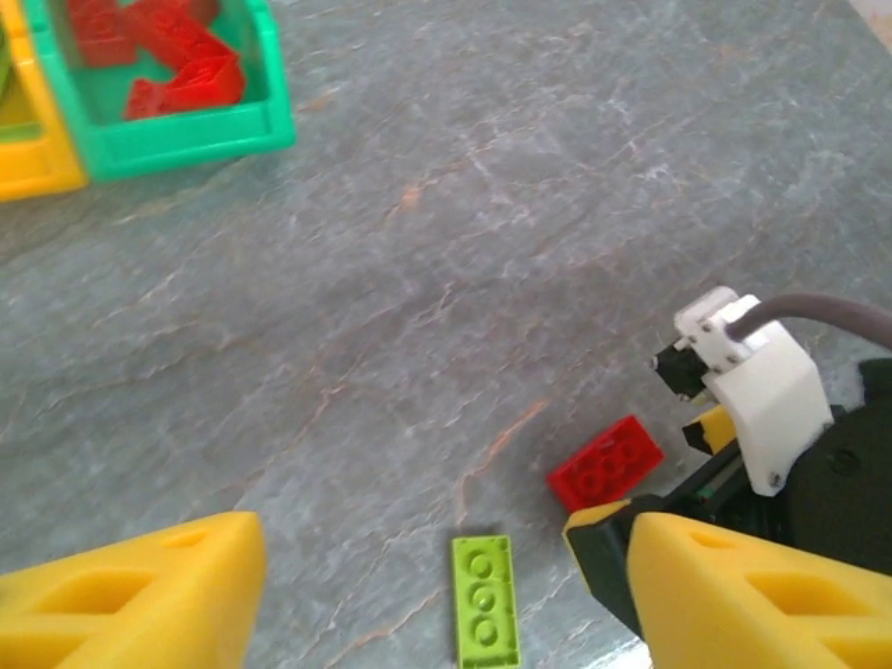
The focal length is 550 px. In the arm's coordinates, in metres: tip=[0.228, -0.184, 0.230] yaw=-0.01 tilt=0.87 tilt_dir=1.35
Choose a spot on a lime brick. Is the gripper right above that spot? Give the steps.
Lime brick: pixel (482, 602)
Going straight down, the gripper lands at: (351, 556)
Gap right in the image ~ 0.070 m
Gap up in the image ~ -0.023 m
Image right, in the arm's axes = (cos(yaw), sin(yaw)) = (cos(-0.01), sin(-0.01)) = (1.000, -0.010)
Image up, in the arm's axes = (-sin(yaw), cos(yaw)) = (0.010, 1.000)
Move = gap right * image right + gap up * image up = 0.070 * (1.000, -0.010) + (-0.023) * (0.010, 1.000) = (0.070, -0.024) m
Goal = tip + move = (0.228, -0.184) + (0.070, -0.024) = (0.298, -0.208) m
Distance to move = sqrt(0.070**2 + (-0.024)**2) = 0.074 m
Lined up (within 0.02 m)? 0.074 >= 0.02, so no
